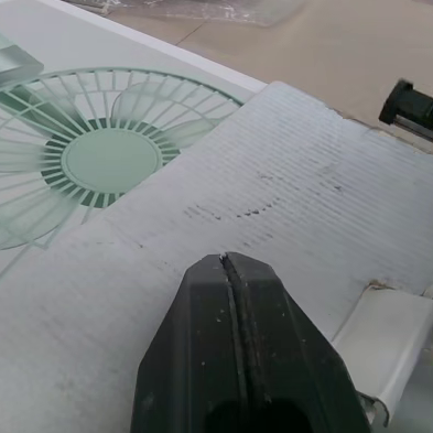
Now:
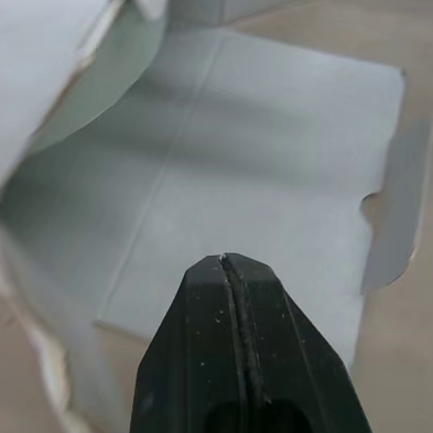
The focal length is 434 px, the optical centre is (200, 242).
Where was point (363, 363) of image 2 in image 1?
out of view
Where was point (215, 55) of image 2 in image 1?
hidden
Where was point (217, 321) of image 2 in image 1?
on the gripper
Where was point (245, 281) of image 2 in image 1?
on the gripper
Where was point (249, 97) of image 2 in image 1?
hidden
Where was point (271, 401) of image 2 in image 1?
on the gripper
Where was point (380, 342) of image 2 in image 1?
out of view
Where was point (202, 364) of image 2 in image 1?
on the gripper
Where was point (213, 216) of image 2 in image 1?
out of view
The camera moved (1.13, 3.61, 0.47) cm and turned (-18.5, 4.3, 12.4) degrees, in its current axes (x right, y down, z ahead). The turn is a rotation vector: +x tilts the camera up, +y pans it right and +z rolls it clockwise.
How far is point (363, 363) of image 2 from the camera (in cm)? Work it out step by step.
In image 1: out of view, so can't triangulate
Depth by eye ≈ 13.0 cm
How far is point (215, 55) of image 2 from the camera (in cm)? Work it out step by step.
In image 1: hidden, so can't triangulate
Depth by eye ≈ 18.7 cm
